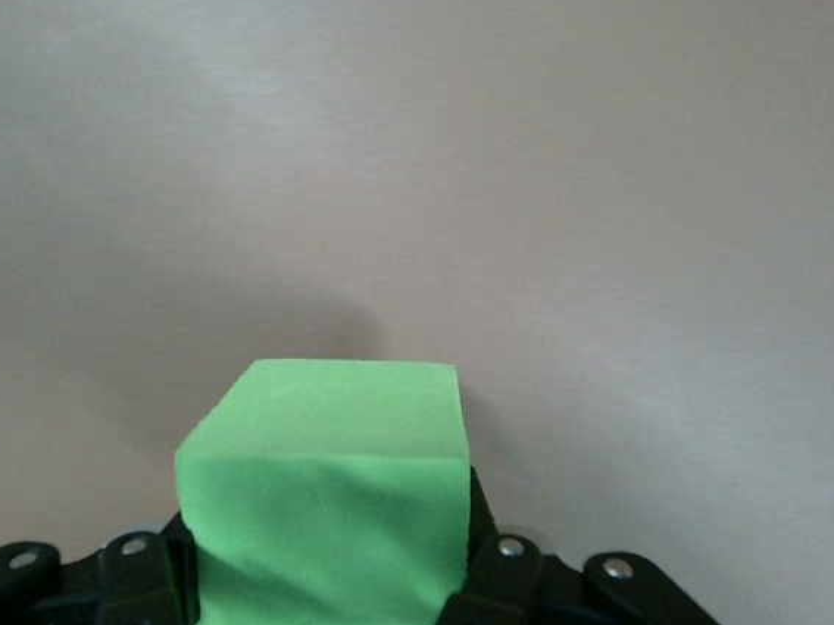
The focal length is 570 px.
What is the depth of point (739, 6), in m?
0.20
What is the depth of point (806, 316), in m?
0.21
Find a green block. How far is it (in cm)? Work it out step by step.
Position in the image: (322, 478)
Endpoints: (180, 500), (468, 500)
Size in pixels = 468 − 180 = 288 px
True size ≈ 5.9 cm
Depth = focal length × true size ÷ size in pixels = 570 × 5.9 ÷ 288 = 11.7 cm
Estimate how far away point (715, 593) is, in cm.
21.7
